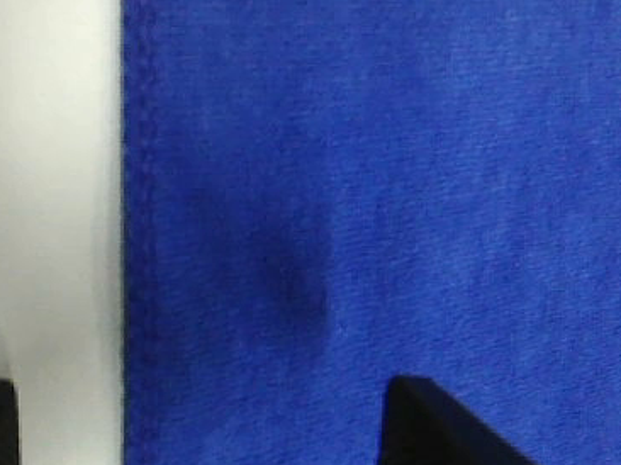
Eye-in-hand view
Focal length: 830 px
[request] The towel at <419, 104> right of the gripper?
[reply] yes
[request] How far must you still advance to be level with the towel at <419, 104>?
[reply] 4.5 cm
